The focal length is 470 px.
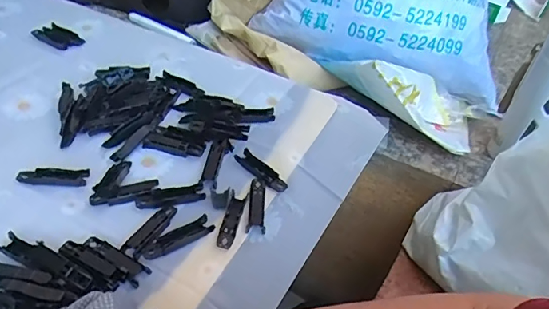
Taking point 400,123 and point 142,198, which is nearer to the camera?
point 142,198

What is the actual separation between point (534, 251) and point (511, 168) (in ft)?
0.285

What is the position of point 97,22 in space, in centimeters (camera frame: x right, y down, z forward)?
(-25.2, -18.8, 68.5)

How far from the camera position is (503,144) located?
0.693 m

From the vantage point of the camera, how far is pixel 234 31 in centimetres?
82.7

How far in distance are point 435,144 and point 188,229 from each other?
41.2 centimetres

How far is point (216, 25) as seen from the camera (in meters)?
0.843

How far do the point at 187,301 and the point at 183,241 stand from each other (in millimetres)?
55

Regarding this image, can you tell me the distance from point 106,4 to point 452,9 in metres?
0.626

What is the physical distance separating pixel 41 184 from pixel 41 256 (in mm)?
94

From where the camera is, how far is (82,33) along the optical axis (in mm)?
659

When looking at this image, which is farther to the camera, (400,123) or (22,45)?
(400,123)

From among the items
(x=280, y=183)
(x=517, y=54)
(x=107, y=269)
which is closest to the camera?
(x=107, y=269)

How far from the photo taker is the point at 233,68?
62.3 cm

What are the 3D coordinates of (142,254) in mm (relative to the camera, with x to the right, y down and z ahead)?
(-113, 86, 409)

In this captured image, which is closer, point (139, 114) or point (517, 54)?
point (139, 114)

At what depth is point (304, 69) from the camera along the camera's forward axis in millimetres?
787

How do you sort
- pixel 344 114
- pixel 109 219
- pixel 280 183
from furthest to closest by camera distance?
pixel 344 114
pixel 280 183
pixel 109 219

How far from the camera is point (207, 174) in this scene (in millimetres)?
480

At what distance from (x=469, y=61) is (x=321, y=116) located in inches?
13.45

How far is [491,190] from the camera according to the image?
1.695 ft

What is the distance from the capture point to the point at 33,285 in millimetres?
370

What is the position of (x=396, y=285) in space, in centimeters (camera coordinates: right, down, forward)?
(15.5, 16.6, 59.6)
